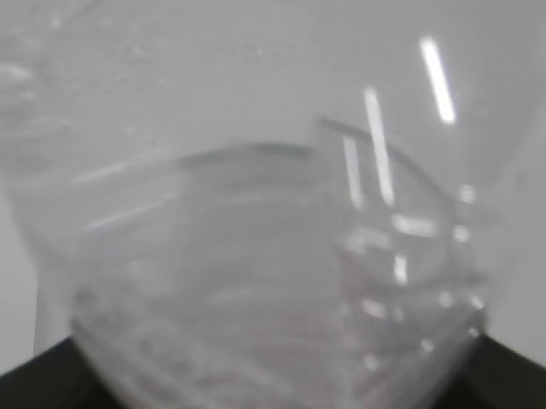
Question: how far away is pixel (13, 248) from the camera in this shot
Report lengths in m.
Answer: 0.43 metres

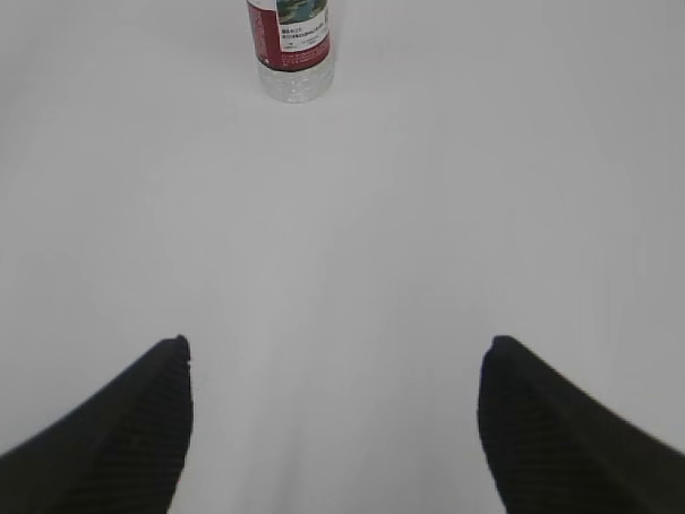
Question: how far away is pixel (173, 462) from the camera in this shot
Report lengths in m.
Answer: 0.10 metres

